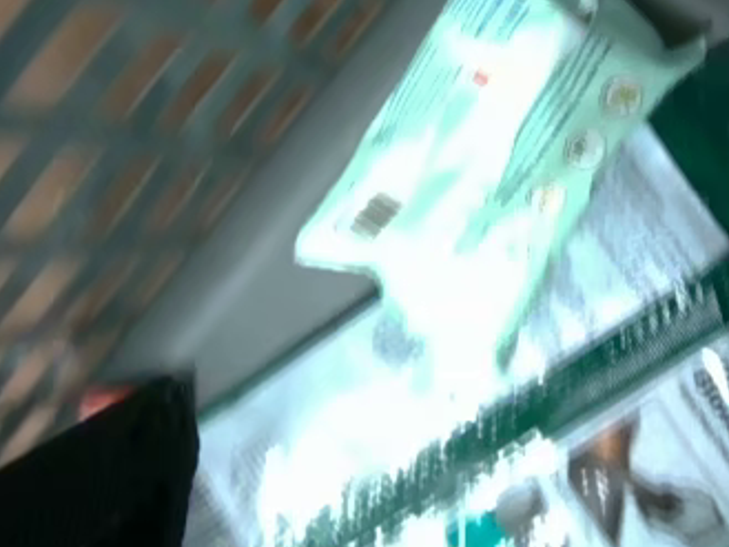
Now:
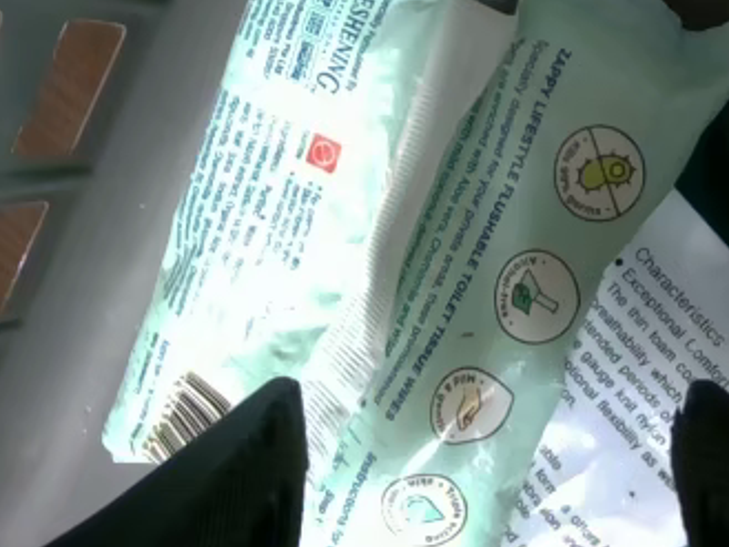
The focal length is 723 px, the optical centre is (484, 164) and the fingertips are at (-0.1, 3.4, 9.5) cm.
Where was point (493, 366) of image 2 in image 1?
[560, 179]
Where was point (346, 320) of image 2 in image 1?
[485, 159]
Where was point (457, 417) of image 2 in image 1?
[538, 202]
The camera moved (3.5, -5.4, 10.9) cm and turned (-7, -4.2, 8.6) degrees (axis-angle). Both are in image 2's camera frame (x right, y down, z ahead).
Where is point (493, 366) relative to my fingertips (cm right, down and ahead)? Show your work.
Match in image 1: (560, 179)
Lens distortion: small
With the camera's turn undone = (560, 179) rotated by (7, 4.2, -8.6) degrees = (609, 75)
Shift in y = 75 - 366 = -291 px
Pixels from centre = 75 - 164 = -89 px
Depth = (focal length * move down - pixels from centre * move ahead) / shift = (723 * (-5.4) - (-89) * 10.9) / (-291) = (-3904.2 - (-970.1)) / (-291) = -2934.1 / (-291) = 10.1 cm
Right of the camera = (x - centre x) * depth / focal length = (493 - 484) * 10.1 / 723 = 0.1 cm
Down from the camera = (y - centre y) * depth / focal length = (366 - 164) * 10.1 / 723 = 2.8 cm
From the fingertips = (right, down, depth) - fingertips = (0.1, 2.8, 10.1) - (-0.1, 3.4, 9.5) = (0.2, -0.6, 0.6) cm
Between the fingers? maybe
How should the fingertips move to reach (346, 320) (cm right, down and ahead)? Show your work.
Match in image 1: (485, 159)
Lens distortion: small
With the camera's turn undone = (485, 159) rotated by (7, 4.2, -8.6) degrees = (531, 66)
Shift in y = 66 - 320 = -254 px
Pixels from centre = 66 - 164 = -98 px
Depth = (focal length * move down - pixels from centre * move ahead) / shift = (723 * (-5.4) - (-98) * 10.9) / (-254) = (-3904.2 - (-1068.2)) / (-254) = -2836 / (-254) = 11.2 cm
Right of the camera = (x - centre x) * depth / focal length = (346 - 484) * 11.2 / 723 = -2.1 cm
Down from the camera = (y - centre y) * depth / focal length = (320 - 164) * 11.2 / 723 = 2.4 cm
From the fingertips = (right, down, depth) - fingertips = (-2.1, 2.4, 11.2) - (-0.1, 3.4, 9.5) = (-2.0, -1.0, 1.7) cm
Between the fingers? no
